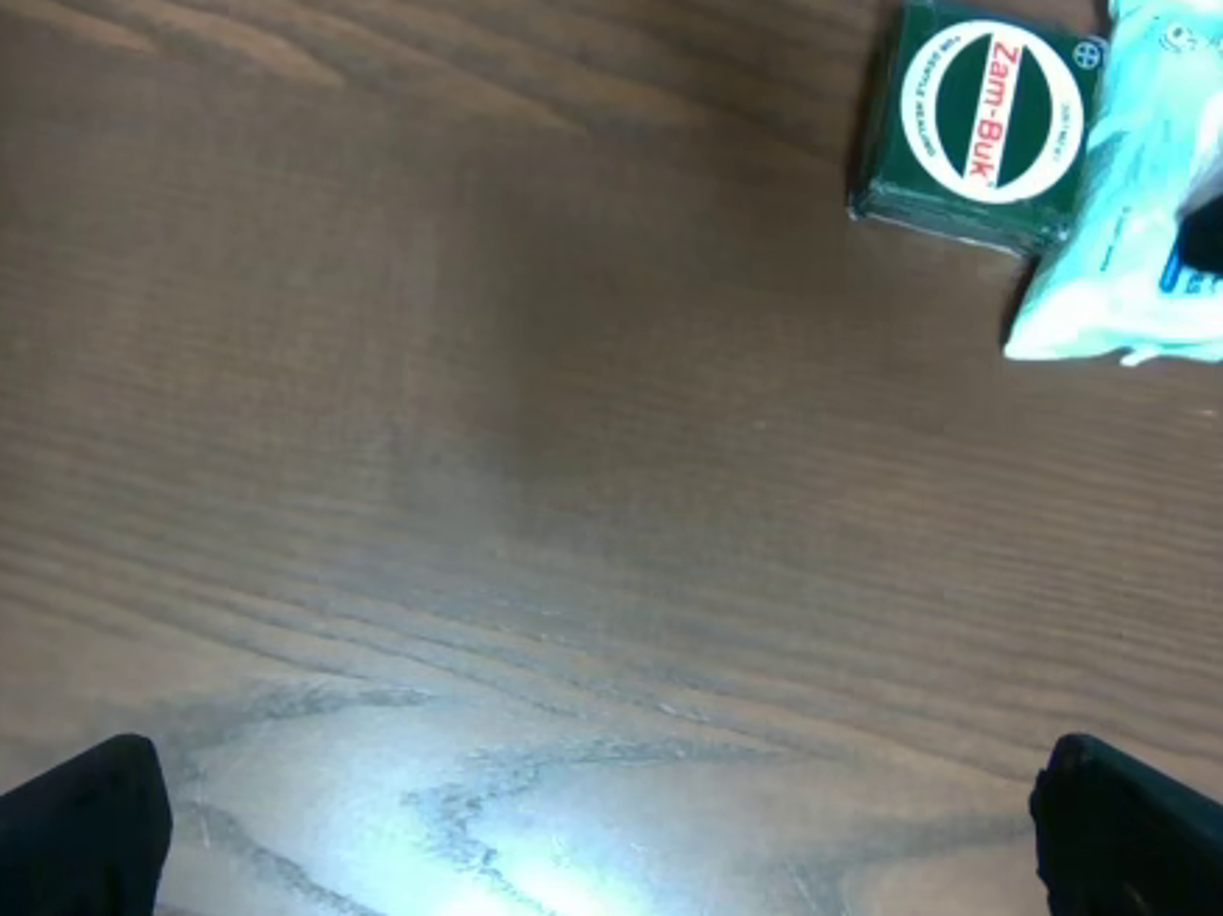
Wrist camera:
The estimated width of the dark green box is 63 mm.
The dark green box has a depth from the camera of 265 mm.
